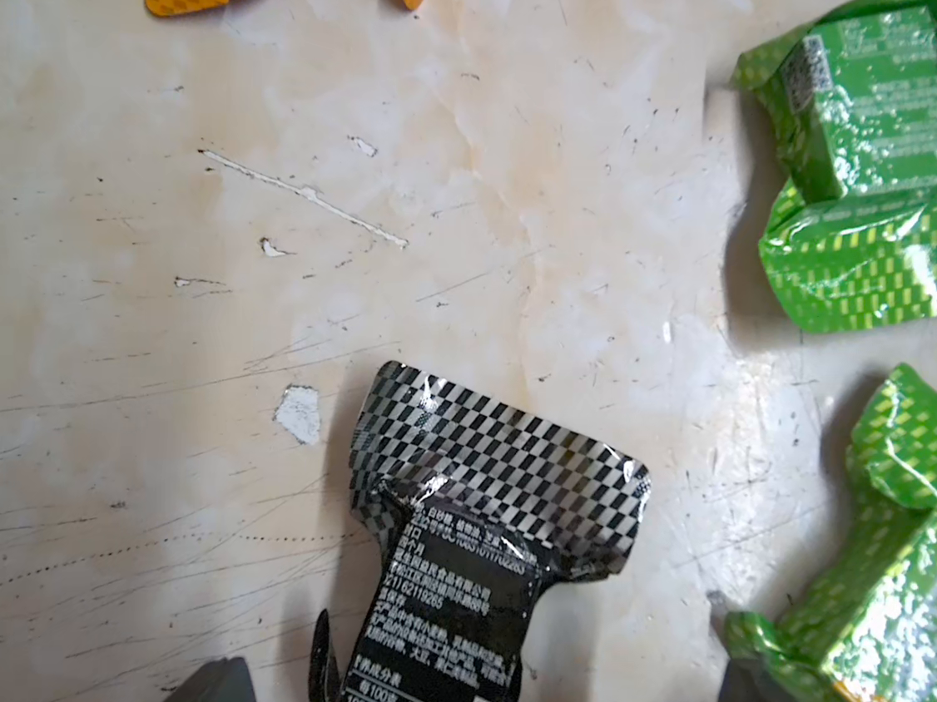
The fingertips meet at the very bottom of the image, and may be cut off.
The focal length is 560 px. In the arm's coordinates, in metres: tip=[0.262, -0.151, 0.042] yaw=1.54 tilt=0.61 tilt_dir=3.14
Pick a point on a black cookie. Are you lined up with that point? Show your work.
Black cookie: at (444, 616)
Going straight down, the gripper lands at: (475, 657)
Offset right in the image ≈ -0.006 m
Offset up in the image ≈ 0.007 m
Image right, in the arm's axes = (cos(yaw), sin(yaw)) = (cos(1.54), sin(1.54)) = (0.031, 1.000)
Image up, in the arm's axes = (-sin(yaw), cos(yaw)) = (-1.000, 0.031)
Move = offset right × image right + offset up × image up = -0.006 × (0.031, 1.000) + 0.007 × (-1.000, 0.031) = (-0.007, -0.006) m
Target = tip + move = (0.262, -0.151) + (-0.007, -0.006) = (0.255, -0.157) m
Distance to move = √((-0.007)² + (-0.006)²) = 0.009 m
Lined up (within 0.02 m)? 0.009 < 0.02, so yes
